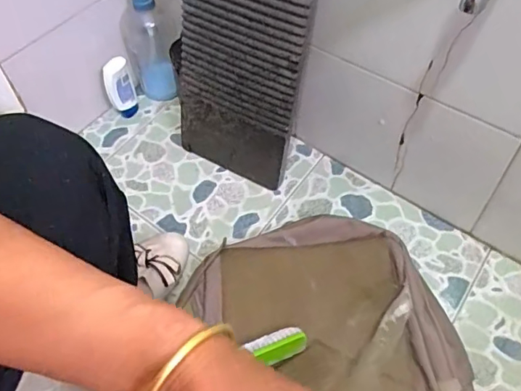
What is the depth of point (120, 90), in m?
0.89
